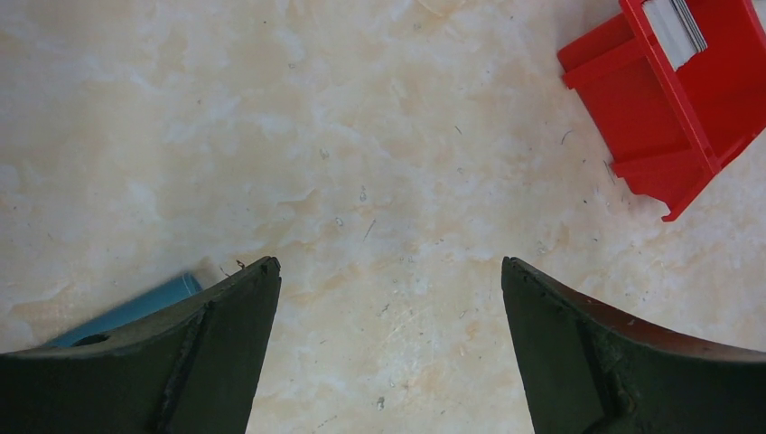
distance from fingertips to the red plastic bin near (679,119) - 25.1cm
